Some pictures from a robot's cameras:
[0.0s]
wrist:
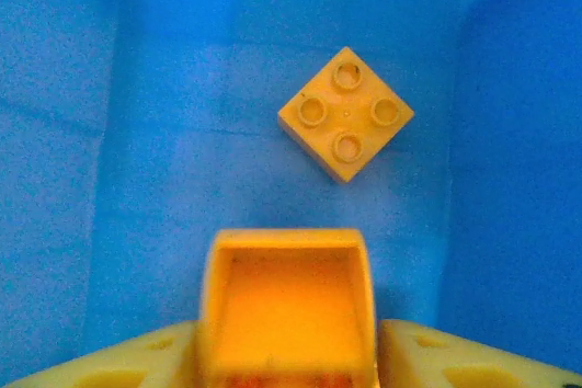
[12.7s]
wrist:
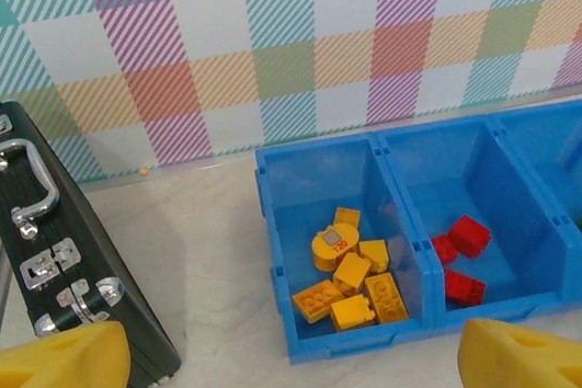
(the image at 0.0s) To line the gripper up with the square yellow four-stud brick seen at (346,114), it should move two centimetres right and three centimetres up.
